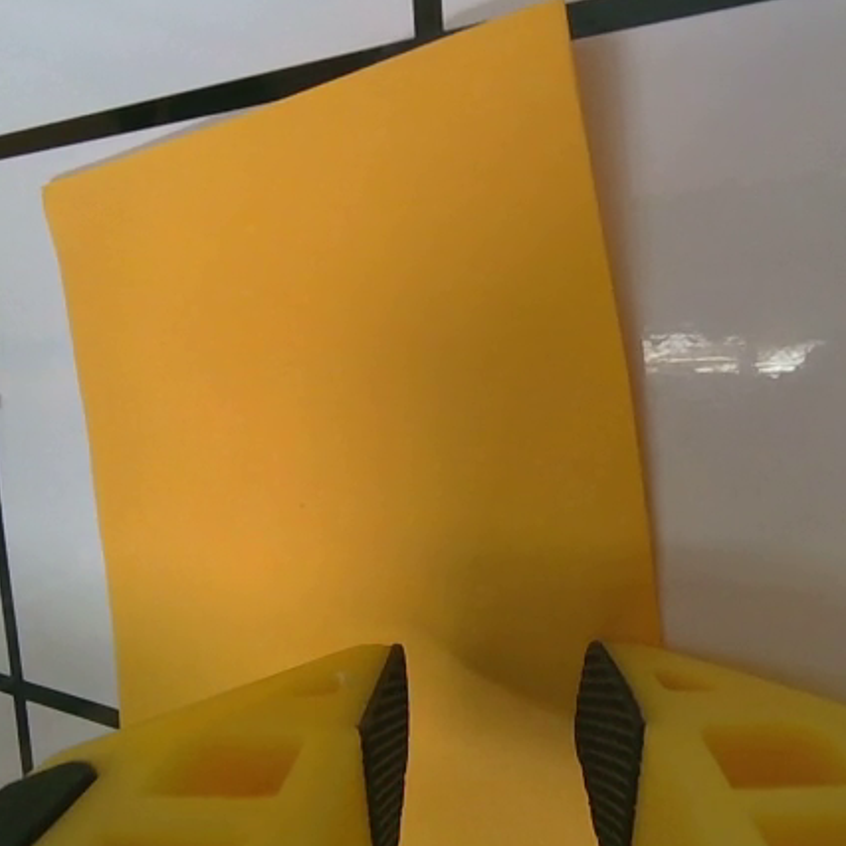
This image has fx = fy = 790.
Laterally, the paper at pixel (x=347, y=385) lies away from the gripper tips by 2.0 centimetres left.
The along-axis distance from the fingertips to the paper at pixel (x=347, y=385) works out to 2.6 centimetres.
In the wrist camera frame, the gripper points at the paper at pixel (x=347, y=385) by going up.
